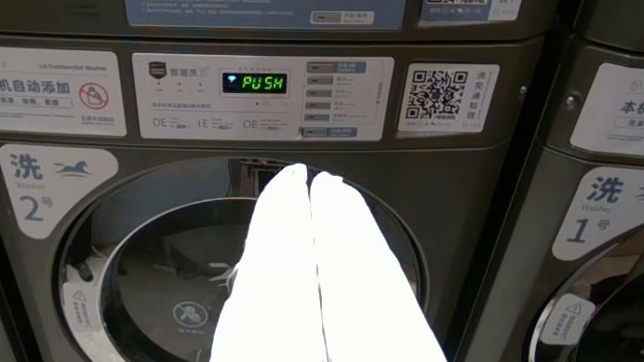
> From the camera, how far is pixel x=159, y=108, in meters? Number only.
0.683
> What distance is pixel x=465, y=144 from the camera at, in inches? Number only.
30.0
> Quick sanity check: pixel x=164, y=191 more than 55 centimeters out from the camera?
Yes
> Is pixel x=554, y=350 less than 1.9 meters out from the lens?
Yes
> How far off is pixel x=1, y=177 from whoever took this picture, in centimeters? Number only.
73.1
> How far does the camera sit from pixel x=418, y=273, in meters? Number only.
0.871
